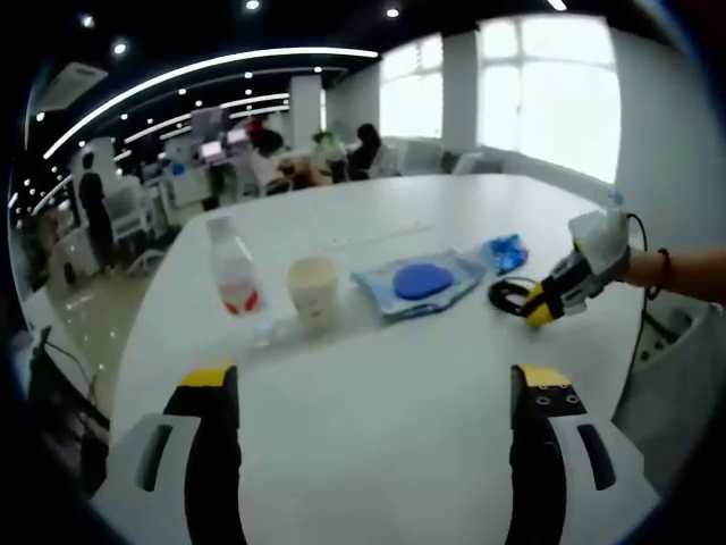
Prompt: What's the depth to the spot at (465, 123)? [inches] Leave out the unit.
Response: 97.6

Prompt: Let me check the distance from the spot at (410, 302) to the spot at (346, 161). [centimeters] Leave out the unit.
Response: 266.2

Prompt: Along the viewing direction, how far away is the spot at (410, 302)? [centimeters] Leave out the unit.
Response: 34.3

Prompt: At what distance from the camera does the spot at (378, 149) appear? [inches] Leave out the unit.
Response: 95.7

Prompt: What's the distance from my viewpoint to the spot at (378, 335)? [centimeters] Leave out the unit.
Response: 30.3

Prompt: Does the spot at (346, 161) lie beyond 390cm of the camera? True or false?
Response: false

